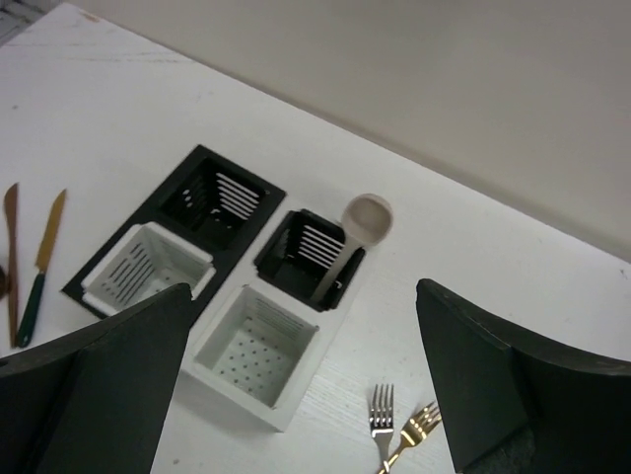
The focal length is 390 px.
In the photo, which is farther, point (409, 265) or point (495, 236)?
point (495, 236)

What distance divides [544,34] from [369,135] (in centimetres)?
26.8

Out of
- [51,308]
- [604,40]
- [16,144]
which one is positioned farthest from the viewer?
[16,144]

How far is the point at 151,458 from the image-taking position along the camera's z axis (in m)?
0.112

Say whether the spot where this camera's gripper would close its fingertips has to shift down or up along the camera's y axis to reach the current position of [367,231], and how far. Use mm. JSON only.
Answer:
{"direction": "up", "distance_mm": 27}

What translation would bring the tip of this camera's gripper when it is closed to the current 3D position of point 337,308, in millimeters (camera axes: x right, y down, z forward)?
(23, 41, 194)

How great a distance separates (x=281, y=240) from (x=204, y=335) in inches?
4.71

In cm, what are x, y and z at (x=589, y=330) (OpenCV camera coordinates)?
(36.9, 12.3, 52.2)

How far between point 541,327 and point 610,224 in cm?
19.2

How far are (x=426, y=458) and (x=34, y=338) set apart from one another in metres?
0.443

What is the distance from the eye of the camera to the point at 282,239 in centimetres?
39.2

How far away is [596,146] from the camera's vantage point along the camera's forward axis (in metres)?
0.465

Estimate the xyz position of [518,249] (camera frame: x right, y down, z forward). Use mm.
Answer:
(291, 14, 562)

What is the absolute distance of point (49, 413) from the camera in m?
0.071

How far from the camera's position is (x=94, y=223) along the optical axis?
0.478m

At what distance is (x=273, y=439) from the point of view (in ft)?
1.336

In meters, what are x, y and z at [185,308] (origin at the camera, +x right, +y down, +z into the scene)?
(-0.048, 0.025, 0.141)

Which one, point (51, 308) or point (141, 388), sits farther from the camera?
point (51, 308)

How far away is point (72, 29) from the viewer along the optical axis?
1.999 feet

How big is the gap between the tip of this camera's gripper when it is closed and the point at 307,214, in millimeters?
235

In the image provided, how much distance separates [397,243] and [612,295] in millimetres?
324

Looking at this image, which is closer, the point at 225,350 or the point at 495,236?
the point at 225,350

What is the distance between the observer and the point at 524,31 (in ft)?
1.291

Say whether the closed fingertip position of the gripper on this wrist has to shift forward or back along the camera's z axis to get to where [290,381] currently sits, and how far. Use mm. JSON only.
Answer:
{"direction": "forward", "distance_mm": 162}

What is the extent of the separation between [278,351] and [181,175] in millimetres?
209

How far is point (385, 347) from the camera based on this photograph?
0.469m

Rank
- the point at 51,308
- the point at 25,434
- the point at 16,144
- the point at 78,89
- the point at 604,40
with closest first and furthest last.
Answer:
the point at 25,434
the point at 604,40
the point at 51,308
the point at 16,144
the point at 78,89
